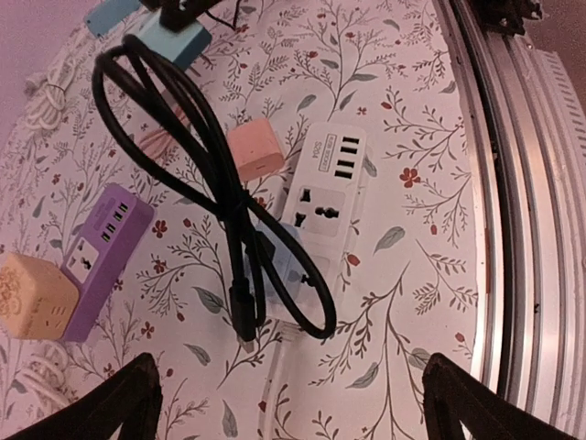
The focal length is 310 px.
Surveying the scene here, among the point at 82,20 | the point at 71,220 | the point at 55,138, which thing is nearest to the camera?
the point at 71,220

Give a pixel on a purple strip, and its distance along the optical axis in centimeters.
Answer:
(103, 258), 23.9 centimeters

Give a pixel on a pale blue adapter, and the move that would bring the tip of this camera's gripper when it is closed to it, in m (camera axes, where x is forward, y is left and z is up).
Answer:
[285,263], offset (0.117, 0.004, 0.020)

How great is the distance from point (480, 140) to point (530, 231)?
102mm

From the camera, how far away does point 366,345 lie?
0.693 ft

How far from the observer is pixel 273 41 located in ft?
1.110

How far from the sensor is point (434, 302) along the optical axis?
0.213 metres

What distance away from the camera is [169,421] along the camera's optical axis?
21.0 cm

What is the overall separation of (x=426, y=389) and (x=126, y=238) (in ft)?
0.851

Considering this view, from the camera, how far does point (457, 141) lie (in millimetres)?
255

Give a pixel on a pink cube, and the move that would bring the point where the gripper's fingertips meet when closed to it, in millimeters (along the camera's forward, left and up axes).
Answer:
[256, 151], offset (160, 28, 105)

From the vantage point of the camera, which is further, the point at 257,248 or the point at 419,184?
the point at 419,184

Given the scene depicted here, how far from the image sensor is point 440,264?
0.727ft

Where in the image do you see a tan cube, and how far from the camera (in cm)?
[32,295], 17.4 cm

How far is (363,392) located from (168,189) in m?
0.246

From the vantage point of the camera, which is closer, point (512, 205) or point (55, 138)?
point (512, 205)

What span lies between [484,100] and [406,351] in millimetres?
268

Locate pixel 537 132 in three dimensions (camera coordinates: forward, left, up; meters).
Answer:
(0.245, -0.254, 0.086)

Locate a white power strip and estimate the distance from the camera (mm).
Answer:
(322, 188), 227 mm

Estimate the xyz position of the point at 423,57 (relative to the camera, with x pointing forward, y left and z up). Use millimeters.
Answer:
(297, -149, 176)

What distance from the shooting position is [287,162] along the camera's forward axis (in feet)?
0.901

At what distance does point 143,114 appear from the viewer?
332 mm
